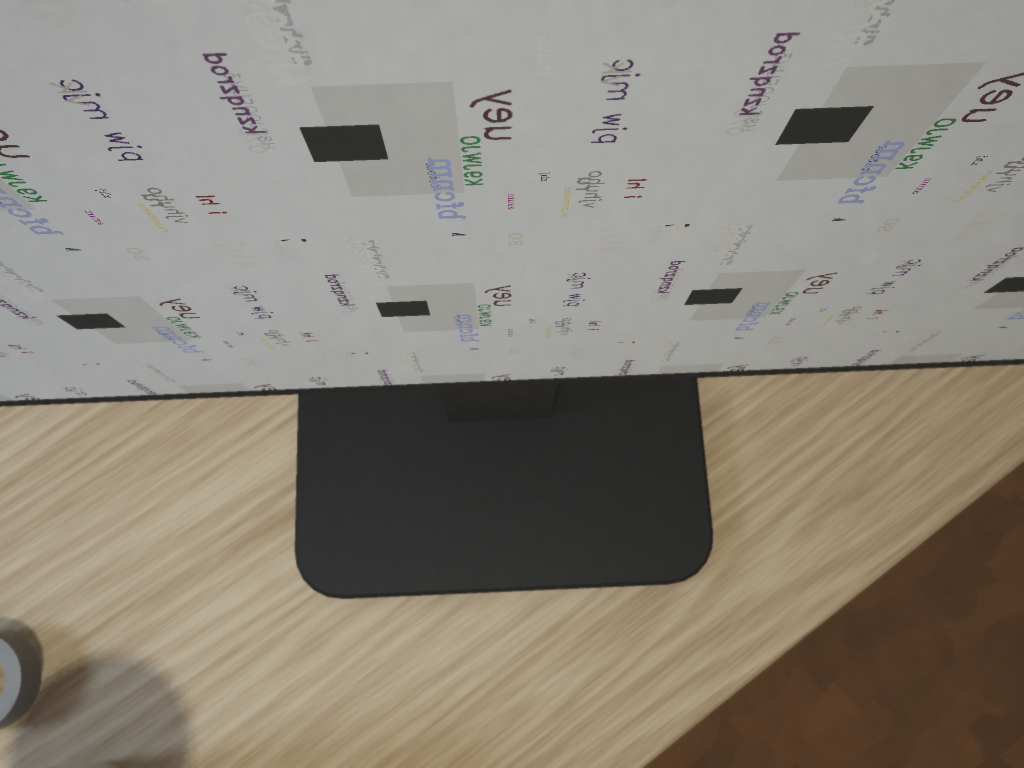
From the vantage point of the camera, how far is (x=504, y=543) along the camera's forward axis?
1.451 ft

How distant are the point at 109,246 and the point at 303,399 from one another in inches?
10.21

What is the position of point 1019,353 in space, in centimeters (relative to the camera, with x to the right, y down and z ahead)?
(20.2, -1.2, 33.7)

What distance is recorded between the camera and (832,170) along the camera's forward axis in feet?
0.61

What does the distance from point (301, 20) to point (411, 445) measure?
0.34 meters

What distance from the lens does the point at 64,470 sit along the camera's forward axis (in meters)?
0.46

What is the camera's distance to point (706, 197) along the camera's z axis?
195 mm

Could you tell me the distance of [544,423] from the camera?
1.506 feet

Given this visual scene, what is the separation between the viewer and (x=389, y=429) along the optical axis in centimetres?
45.8

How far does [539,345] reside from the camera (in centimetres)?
29.9

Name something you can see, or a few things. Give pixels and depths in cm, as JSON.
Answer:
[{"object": "monitor", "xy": [502, 244], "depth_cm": 21.5}]

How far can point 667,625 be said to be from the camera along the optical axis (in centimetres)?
44.1

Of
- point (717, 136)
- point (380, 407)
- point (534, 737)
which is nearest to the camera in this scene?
point (717, 136)

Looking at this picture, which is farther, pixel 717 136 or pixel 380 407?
pixel 380 407

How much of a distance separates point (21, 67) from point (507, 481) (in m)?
0.34

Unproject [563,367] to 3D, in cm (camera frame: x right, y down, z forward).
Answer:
(2.0, -0.6, 32.8)

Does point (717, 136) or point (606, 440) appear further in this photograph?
point (606, 440)

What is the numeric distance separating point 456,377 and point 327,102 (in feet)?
0.62
